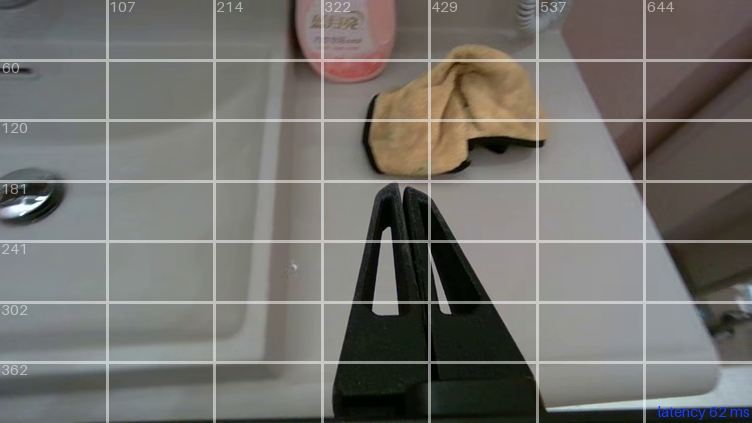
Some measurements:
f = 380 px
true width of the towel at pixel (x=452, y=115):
10 cm
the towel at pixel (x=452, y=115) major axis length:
17 cm
